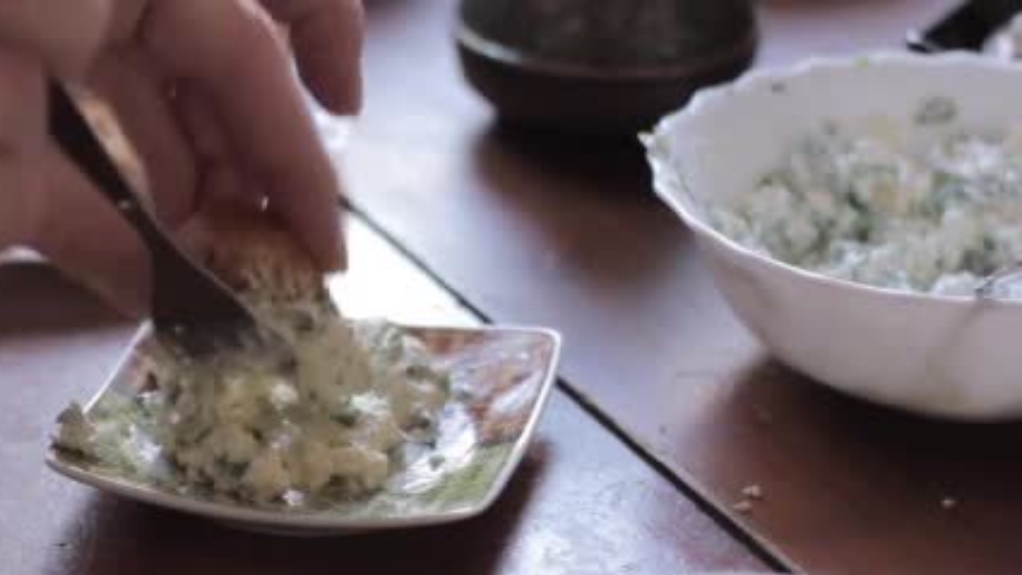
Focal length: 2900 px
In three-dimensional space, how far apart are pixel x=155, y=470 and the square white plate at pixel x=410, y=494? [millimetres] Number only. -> 65
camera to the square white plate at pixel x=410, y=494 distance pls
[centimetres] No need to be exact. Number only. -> 72
